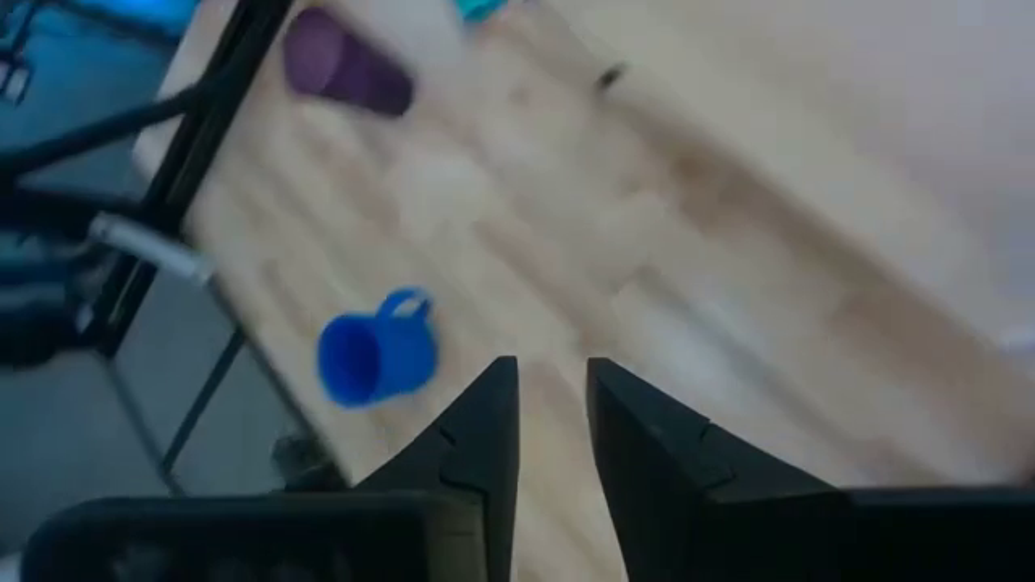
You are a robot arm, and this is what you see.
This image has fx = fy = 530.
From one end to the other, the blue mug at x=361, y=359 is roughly 112 millimetres.
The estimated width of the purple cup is 63 millimetres.
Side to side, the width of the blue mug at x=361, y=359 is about 73 millimetres.
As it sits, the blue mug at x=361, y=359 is 94 millimetres tall.
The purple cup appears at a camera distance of 471 millimetres.
